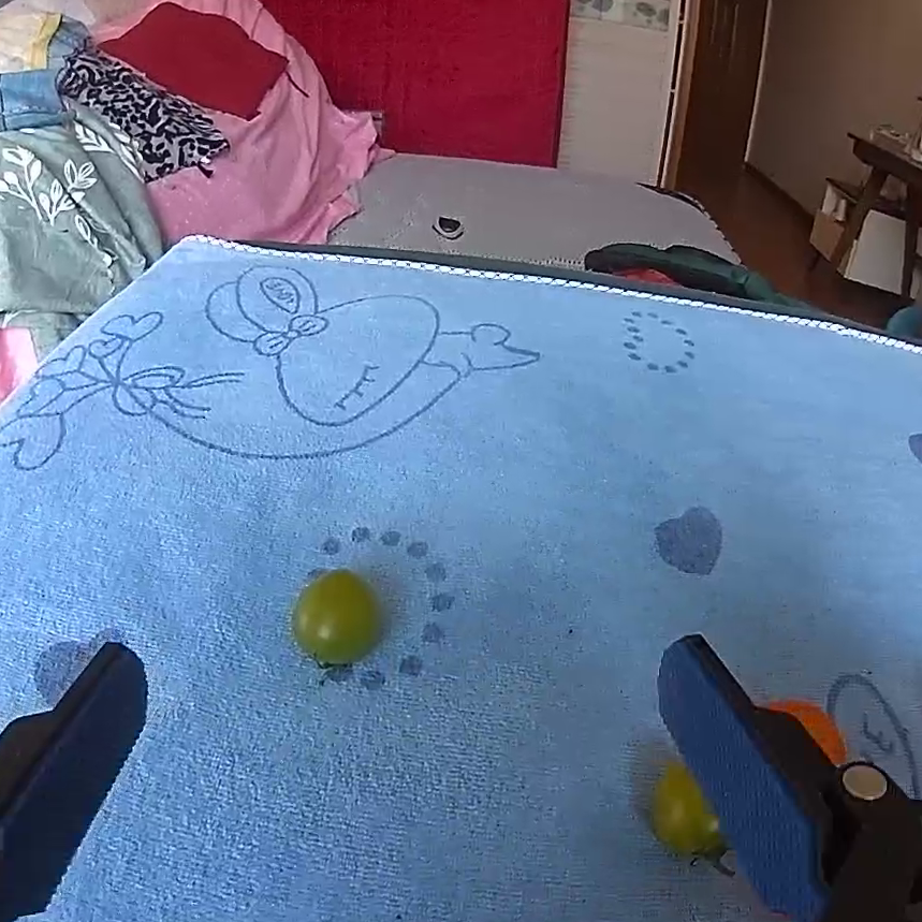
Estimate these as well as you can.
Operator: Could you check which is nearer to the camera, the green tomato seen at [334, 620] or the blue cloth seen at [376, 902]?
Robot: blue cloth
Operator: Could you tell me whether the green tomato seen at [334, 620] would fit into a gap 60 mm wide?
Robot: yes
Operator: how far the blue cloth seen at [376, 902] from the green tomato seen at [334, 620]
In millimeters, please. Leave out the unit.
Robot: 85
